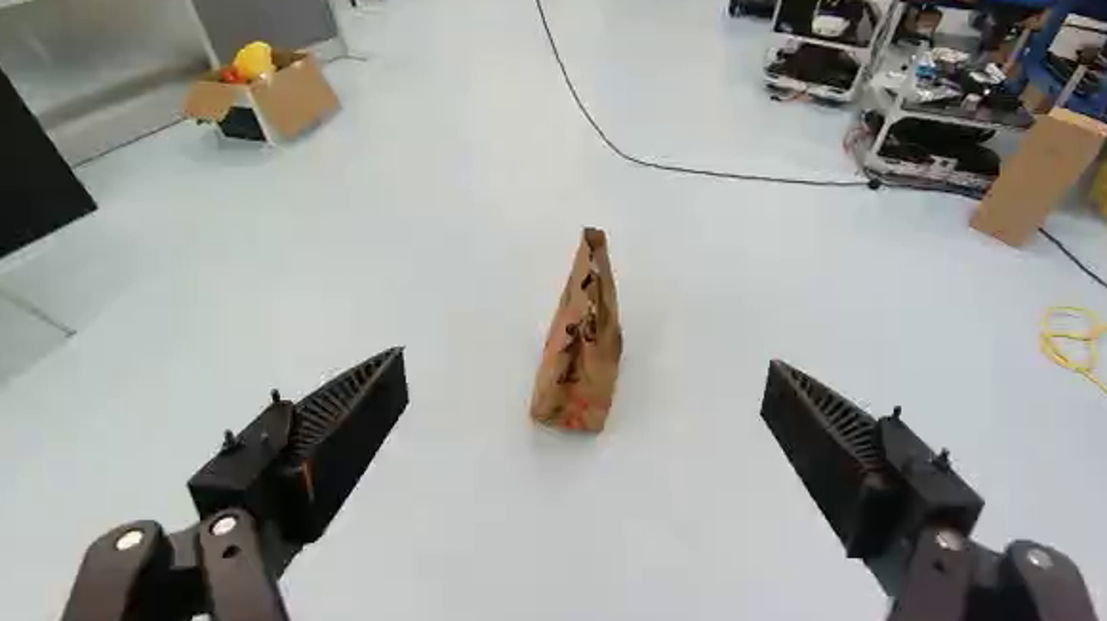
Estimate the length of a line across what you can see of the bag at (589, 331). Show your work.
Physical size: about 41.6 cm
Opposite edges: (562, 429), (610, 260)
Size in pixels = sqrt((610 - 562)^2 + (429 - 260)^2) = 176 px
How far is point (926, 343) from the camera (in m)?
1.30
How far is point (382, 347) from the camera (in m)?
1.25
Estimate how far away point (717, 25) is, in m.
3.96
